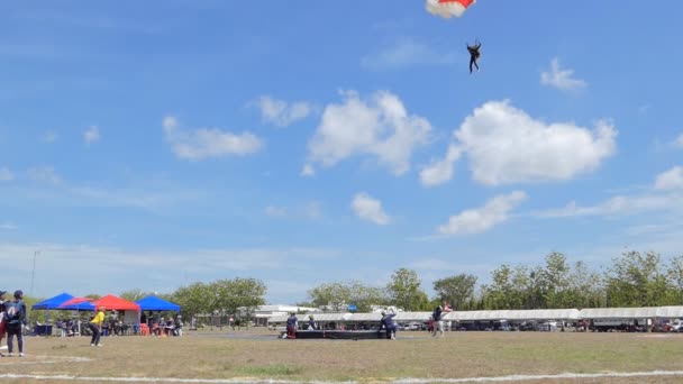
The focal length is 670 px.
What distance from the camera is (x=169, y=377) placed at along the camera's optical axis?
13.5 m

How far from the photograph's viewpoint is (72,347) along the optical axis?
2706cm

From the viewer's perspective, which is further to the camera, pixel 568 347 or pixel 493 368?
pixel 568 347

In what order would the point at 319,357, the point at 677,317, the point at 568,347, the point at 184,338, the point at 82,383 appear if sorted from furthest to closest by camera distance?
the point at 677,317
the point at 184,338
the point at 568,347
the point at 319,357
the point at 82,383

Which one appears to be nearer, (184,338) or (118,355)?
(118,355)

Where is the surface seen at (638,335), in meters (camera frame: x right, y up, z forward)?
(19.59, -9.44, 43.88)

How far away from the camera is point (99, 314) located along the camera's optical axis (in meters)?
28.9

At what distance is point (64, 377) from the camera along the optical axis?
13.4 m

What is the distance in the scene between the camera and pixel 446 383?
12.0m

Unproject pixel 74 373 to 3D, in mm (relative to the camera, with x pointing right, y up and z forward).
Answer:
(-5772, -3925, 14398)

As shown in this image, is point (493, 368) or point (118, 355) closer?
point (493, 368)

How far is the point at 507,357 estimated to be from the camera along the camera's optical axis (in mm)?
18859

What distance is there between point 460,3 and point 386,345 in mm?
15639

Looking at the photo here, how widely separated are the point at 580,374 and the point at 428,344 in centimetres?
1598

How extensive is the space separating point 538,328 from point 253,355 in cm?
5432

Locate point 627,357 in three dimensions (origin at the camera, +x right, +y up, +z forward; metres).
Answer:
(8.03, -4.66, 18.70)

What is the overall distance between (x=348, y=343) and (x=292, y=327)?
953 cm

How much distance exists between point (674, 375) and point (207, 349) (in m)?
16.7

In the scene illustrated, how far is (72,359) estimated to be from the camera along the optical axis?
1873 centimetres

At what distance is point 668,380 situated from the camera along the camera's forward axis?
40.9ft

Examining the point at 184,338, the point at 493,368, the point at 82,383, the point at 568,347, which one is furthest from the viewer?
the point at 184,338

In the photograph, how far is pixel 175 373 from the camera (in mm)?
14477

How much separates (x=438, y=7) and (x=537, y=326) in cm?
5998
